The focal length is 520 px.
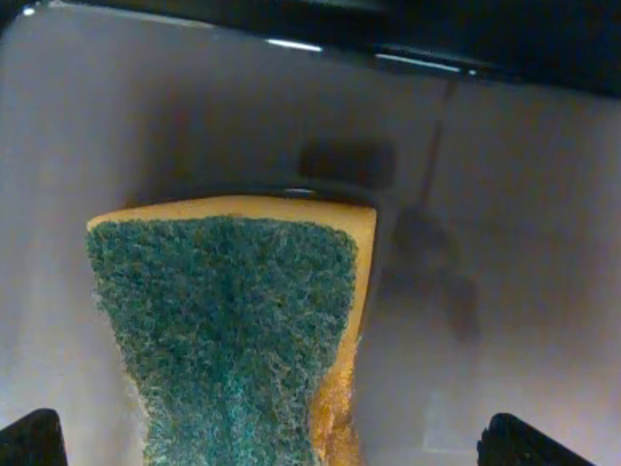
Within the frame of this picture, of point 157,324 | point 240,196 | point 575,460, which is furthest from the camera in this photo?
point 240,196

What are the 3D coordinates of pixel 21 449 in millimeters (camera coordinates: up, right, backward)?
(-33, -45, -76)

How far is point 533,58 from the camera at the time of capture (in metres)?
0.109

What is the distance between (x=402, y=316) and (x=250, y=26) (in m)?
0.073

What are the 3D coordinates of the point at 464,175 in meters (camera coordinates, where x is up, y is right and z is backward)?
(0.013, 0.034, -0.117)

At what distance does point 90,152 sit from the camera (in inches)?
4.68

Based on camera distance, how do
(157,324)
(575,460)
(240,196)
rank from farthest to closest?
1. (240,196)
2. (157,324)
3. (575,460)

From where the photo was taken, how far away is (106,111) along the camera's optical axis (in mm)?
118

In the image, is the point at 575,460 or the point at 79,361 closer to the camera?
the point at 575,460

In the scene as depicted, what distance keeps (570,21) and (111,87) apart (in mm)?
93

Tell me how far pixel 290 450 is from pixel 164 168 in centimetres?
6.7

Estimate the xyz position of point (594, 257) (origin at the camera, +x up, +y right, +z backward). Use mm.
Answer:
(-5, 62, -118)

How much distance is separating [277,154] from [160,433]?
6.4cm

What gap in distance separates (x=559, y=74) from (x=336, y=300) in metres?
0.067

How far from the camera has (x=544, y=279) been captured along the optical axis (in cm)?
11.9

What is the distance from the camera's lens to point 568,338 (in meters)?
0.120

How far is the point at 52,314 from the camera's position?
4.81 inches

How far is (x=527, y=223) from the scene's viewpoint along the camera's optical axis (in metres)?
0.118

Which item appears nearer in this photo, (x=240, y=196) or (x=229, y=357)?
(x=229, y=357)

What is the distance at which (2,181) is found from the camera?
120 mm

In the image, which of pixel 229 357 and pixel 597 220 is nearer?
pixel 229 357

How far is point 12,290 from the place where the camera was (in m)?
0.122

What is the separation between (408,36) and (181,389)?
0.084m
